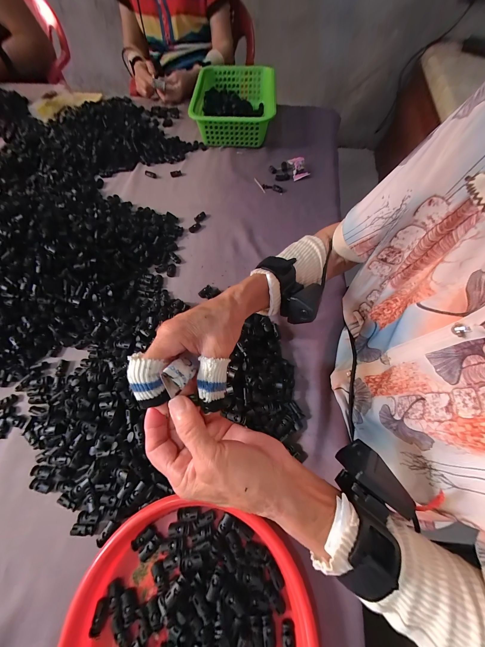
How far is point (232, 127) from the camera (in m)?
0.60
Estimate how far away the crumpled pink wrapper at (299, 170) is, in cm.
57.0
